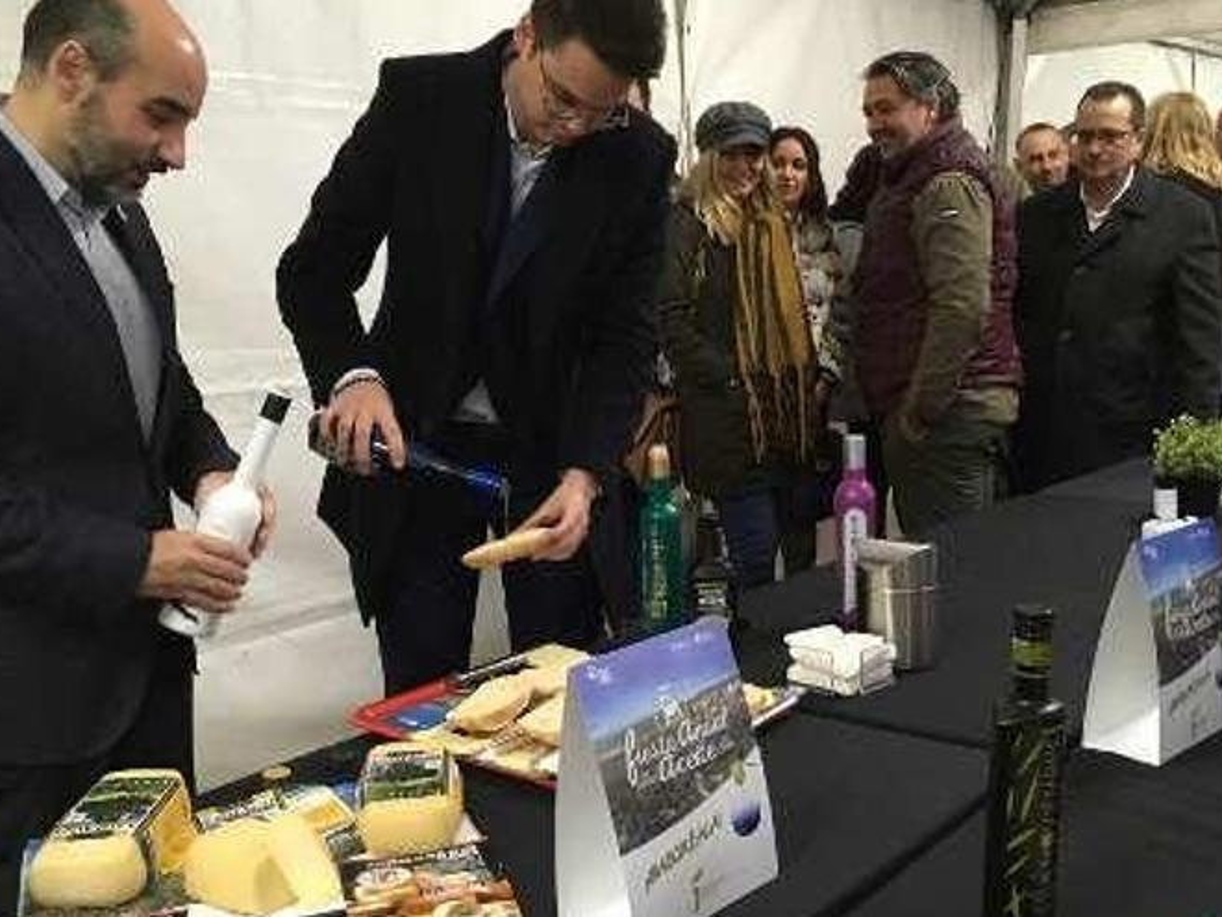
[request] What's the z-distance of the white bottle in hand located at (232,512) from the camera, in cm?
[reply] about 236.4 cm
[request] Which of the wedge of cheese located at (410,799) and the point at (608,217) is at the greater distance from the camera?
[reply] the point at (608,217)
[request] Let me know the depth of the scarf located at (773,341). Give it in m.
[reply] about 4.675 m
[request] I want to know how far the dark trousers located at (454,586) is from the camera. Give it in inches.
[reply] about 118.5 in
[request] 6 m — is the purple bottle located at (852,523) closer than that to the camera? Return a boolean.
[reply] true
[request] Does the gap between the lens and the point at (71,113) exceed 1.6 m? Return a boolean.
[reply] true
